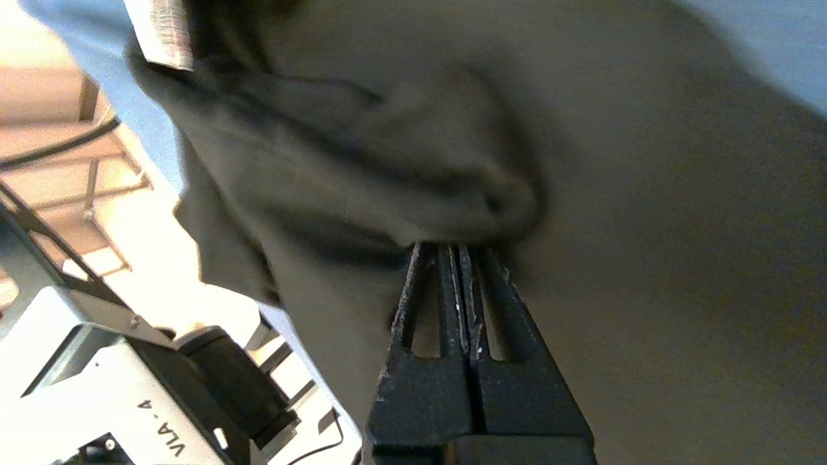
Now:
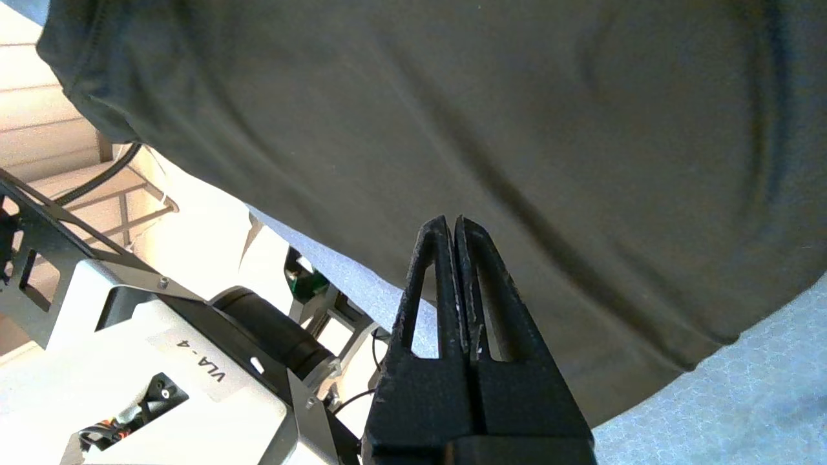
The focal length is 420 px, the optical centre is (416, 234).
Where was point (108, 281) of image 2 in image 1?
[73, 316]
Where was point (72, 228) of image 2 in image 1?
[42, 240]
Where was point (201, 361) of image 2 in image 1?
[161, 429]
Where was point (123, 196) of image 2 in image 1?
[95, 162]
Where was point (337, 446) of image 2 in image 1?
out of view
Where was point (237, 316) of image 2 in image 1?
[206, 366]
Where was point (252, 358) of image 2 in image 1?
[216, 428]
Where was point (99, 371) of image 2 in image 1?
[46, 440]
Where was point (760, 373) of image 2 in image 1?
out of view
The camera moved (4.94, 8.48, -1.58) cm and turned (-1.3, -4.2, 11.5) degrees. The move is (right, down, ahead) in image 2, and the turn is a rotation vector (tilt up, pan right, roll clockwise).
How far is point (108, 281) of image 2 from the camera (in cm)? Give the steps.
Match in image 1: (73, 316)
Lens distortion: small
Corrected for the turn = (73, 316) rotated by (1.3, 4.2, -11.5) degrees = (144, 362)
Parallax in y = 362 − 281 = 81 px
Pixels from centre = 362 − 234 = 128 px
Depth = (focal length × move down − pixels from centre × move ahead) ÷ parallax = (420 × 8.48 − 128 × (-1.58)) ÷ 81 = (3561.6 − (-202.24)) ÷ 81 = 3763.84 ÷ 81 = 46.5 cm
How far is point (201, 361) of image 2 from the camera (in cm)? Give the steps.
Match in image 1: (161, 429)
Lens distortion: small
Corrected for the turn = (161, 429) rotated by (1.3, 4.2, -11.5) degrees = (244, 452)
Parallax in y = 452 − 361 = 91 px
Pixels from centre = 452 − 234 = 218 px
Depth = (focal length × move down − pixels from centre × move ahead) ÷ parallax = (420 × 8.48 − 218 × (-1.58)) ÷ 91 = (3561.6 − (-344.44)) ÷ 91 = 3906.04 ÷ 91 = 42.9 cm
